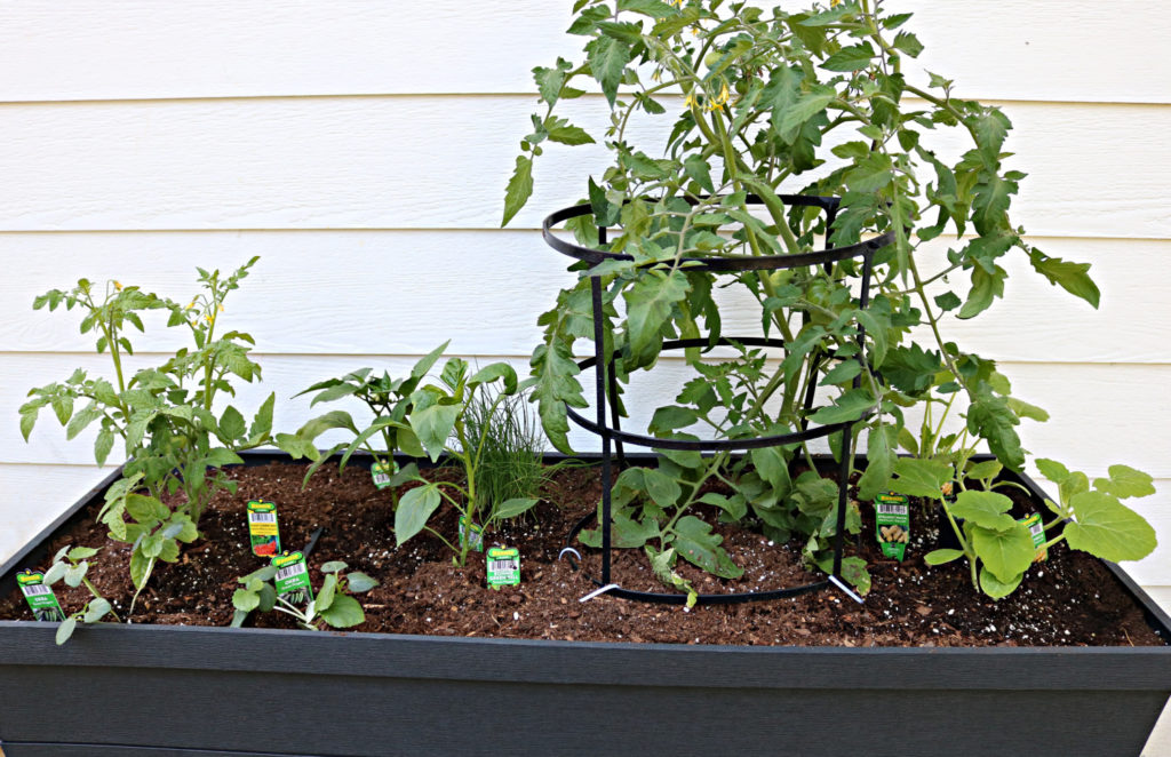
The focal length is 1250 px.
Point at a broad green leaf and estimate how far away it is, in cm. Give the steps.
Position in the image: (1108, 528)
Endpoints: (1069, 504), (1154, 549)
Apparent span = sqrt((1154 - 1069)^2 + (549 - 504)^2) = 96 px
Physical span ≈ 12.0 cm
Distance from the camera = focal length * physical span / apparent span = 1250 * 12.0 / 96 = 156.2 cm
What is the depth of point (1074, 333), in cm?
200.7
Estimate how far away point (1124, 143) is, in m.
1.915
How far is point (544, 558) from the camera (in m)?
1.756
